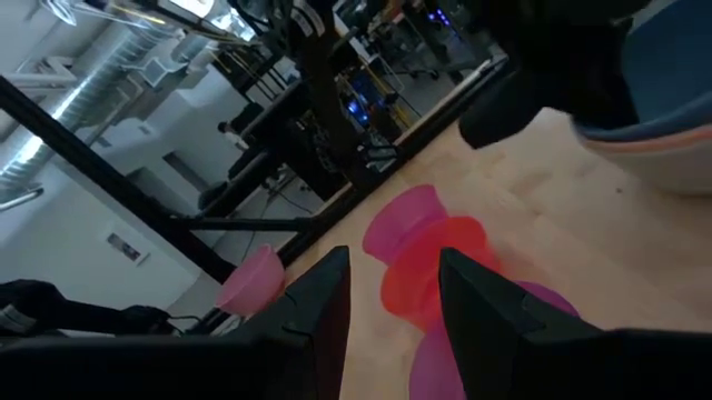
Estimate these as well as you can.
The spot at pixel (648, 275) appears at a camera distance of 235 mm.
The vector from the spot at pixel (124, 292) to the spot at pixel (701, 243) has a length of 5622 mm.
Comparing the spot at pixel (273, 116) with the spot at pixel (124, 292), the nearer to the camera is the spot at pixel (273, 116).
From the lens, the spot at pixel (474, 18) is about 263 mm away.
